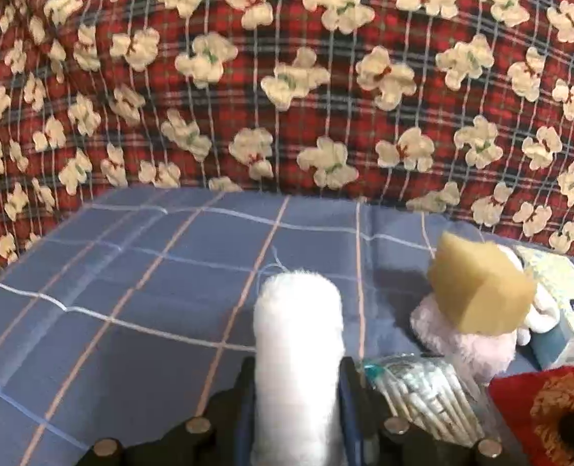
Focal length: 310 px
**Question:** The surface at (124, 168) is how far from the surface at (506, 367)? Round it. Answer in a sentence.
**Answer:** A straight line from the surface at (506, 367) to the surface at (124, 168) would be 54 cm long.

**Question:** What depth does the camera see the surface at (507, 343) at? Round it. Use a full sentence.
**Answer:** The distance between the camera and the surface at (507, 343) comes out to 16 cm.

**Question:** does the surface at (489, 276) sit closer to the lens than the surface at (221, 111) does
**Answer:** Yes

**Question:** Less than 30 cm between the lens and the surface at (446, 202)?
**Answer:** No

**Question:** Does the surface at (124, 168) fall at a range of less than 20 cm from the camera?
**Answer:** No

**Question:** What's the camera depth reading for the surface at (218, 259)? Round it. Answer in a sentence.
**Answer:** The camera is separated from the surface at (218, 259) by 27 cm.

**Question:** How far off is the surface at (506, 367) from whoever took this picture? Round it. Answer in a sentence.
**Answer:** Along the camera's viewing axis, the surface at (506, 367) is 16 cm out.

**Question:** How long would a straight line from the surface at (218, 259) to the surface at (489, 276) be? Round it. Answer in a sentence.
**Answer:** The vector from the surface at (218, 259) to the surface at (489, 276) has a length of 22 cm.

